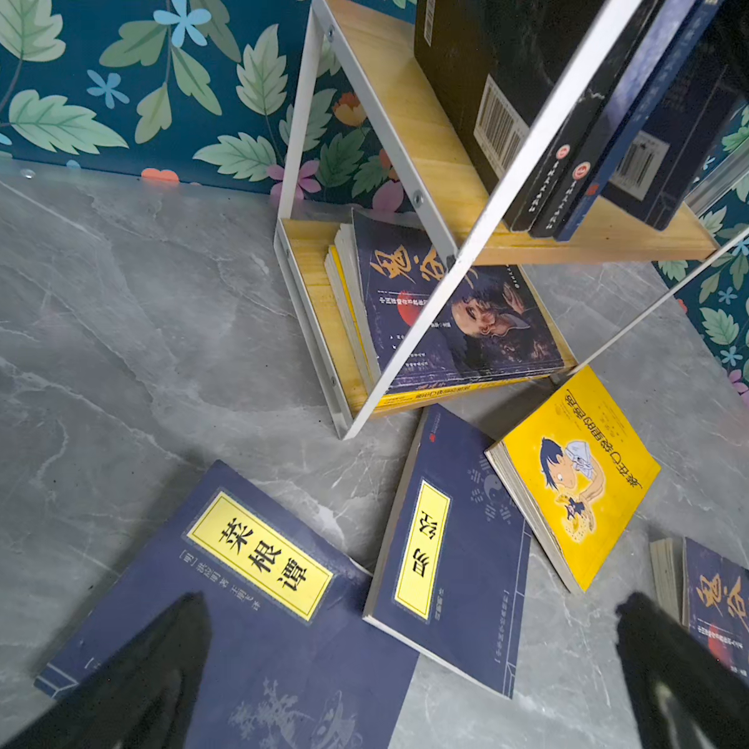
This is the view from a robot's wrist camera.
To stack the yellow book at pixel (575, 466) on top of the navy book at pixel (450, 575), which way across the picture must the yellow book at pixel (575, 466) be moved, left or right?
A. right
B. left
B. left

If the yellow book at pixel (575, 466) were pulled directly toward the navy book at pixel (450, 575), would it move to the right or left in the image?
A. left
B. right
A. left

